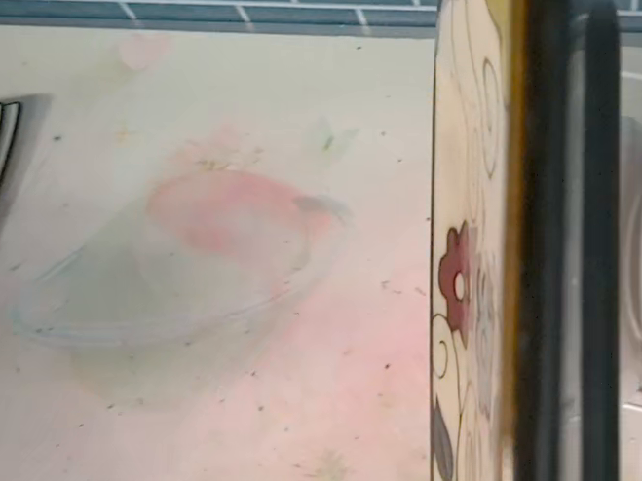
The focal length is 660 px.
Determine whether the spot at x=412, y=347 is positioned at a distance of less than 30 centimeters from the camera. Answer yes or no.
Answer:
No.
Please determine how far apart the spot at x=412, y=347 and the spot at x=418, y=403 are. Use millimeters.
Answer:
I'd say 41 millimeters.
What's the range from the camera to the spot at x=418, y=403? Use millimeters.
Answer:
514 millimeters or so.
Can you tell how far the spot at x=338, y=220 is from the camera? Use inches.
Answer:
That's 23.7 inches.
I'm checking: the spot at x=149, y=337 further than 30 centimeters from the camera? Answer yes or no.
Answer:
Yes.
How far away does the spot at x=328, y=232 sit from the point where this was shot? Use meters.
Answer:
I'd say 0.600 meters.
